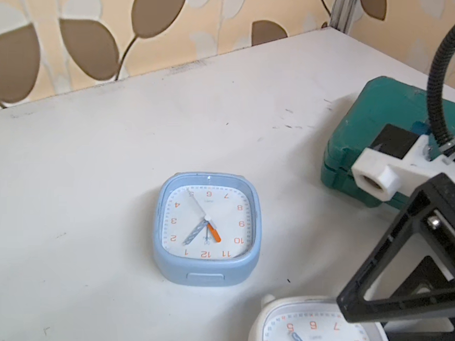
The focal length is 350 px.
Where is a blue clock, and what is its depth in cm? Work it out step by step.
Location: (208, 217)
Opposite edges: (205, 286), (209, 173)
Size in the image = √((209 - 205)² + (286 - 173)²) = 113 px
True size ≈ 9.5 cm
Depth = focal length · true size / size in the image = 350 · 9.5 / 113 = 29.4 cm
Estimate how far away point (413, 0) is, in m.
0.656
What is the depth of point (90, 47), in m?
0.502
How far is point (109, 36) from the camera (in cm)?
50.9
